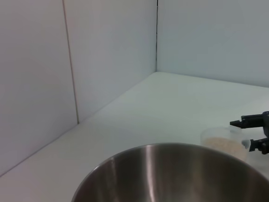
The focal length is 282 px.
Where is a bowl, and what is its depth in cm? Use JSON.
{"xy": [186, 180], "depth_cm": 38.6}
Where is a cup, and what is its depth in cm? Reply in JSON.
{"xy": [225, 143], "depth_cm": 44.0}
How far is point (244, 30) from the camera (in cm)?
76.7
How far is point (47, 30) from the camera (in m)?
0.481
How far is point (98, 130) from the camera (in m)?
0.592
